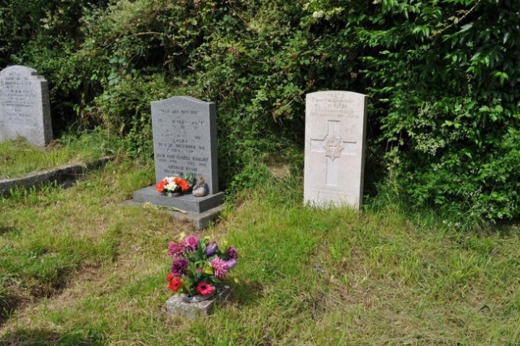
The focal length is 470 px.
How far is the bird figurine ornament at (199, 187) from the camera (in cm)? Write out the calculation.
Edge pixels: (200, 176), (200, 197)
Real span ≈ 21.8 cm
Apparent span = 197 - 176 = 21 px
Depth = focal length · real span / apparent span = 470 · 21.8 / 21 = 487.9 cm
